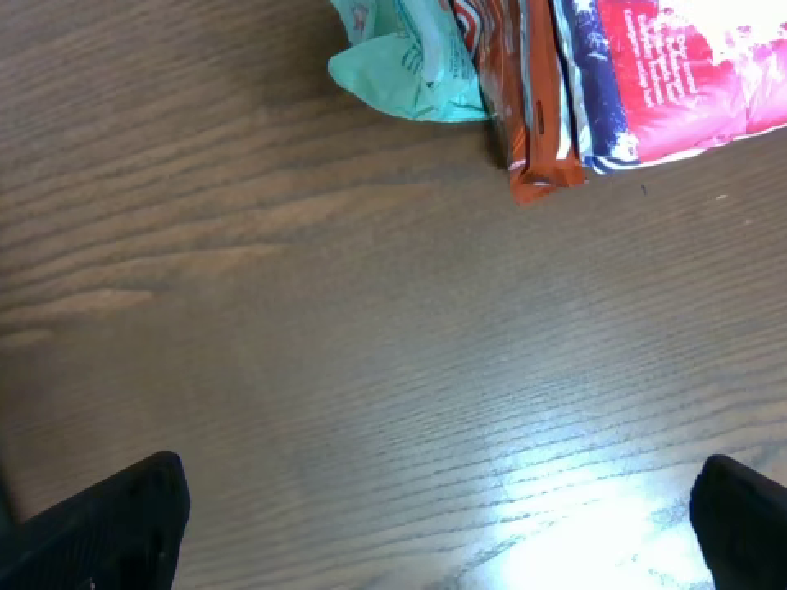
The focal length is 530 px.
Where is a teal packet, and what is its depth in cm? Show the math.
Pixel: (404, 68)
Edges: (330, 60), (471, 60)
Apparent span = 471 - 330 = 141 px
Actual span ≈ 6.4 cm
Depth = focal length · actual span / apparent span = 530 · 6.4 / 141 = 24.1 cm
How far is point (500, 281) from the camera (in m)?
0.268
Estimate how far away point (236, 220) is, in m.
0.273
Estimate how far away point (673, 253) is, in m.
0.263
